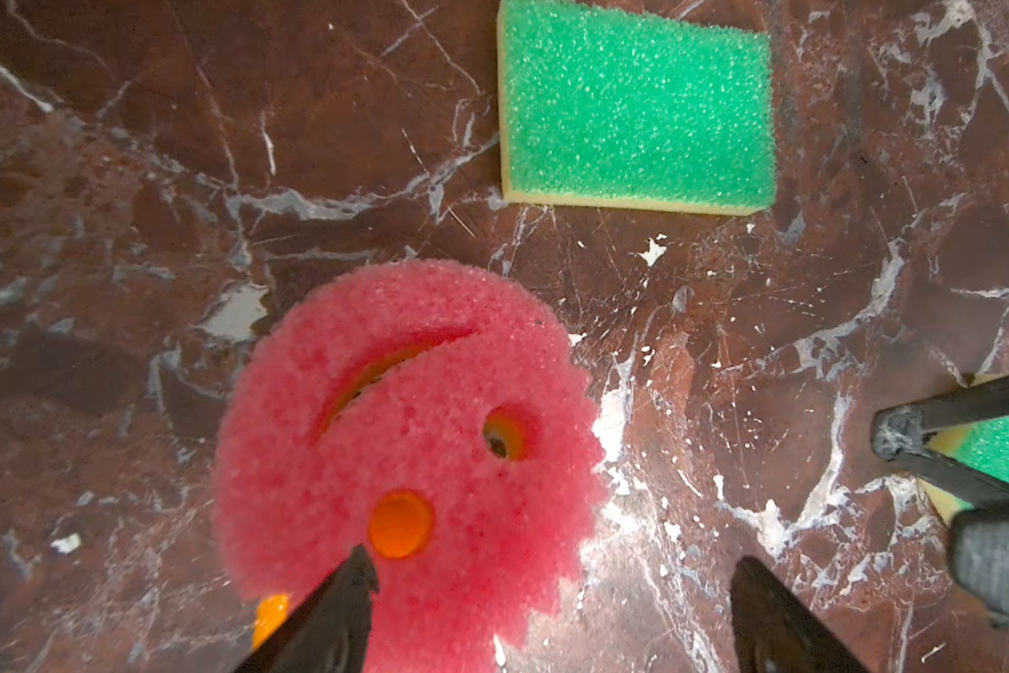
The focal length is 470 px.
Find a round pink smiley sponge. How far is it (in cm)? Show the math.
Pixel: (406, 437)
Endpoints: (257, 347), (558, 577)
Span in the image = √((558 − 257)² + (577 − 347)²) = 379 px
Physical span ≈ 9.6 cm
Depth = focal length × physical span ÷ span in the image = 470 × 9.6 ÷ 379 = 11.9 cm
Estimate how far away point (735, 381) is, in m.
0.21
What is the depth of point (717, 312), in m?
0.21
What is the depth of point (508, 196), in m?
0.18
